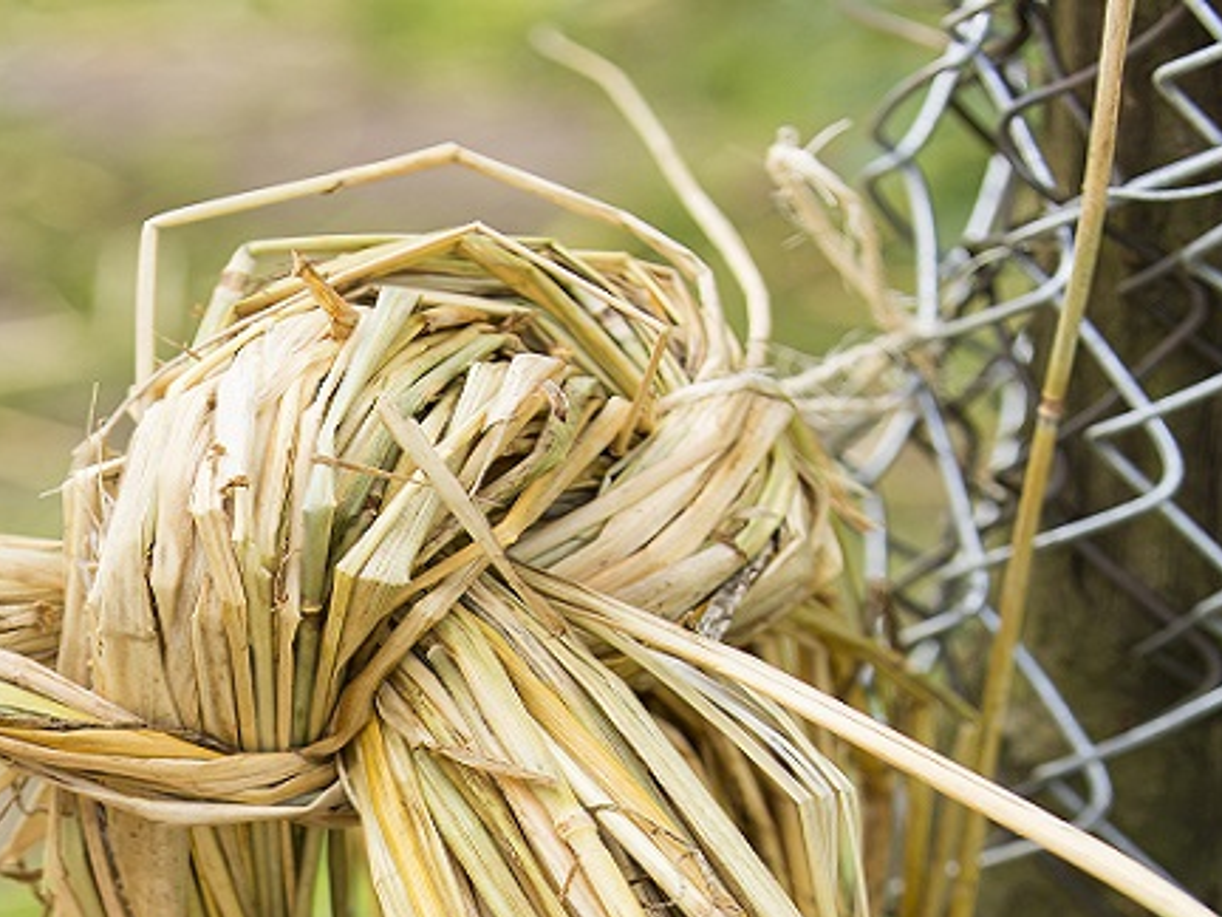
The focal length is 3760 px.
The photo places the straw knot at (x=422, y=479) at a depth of 995 mm.
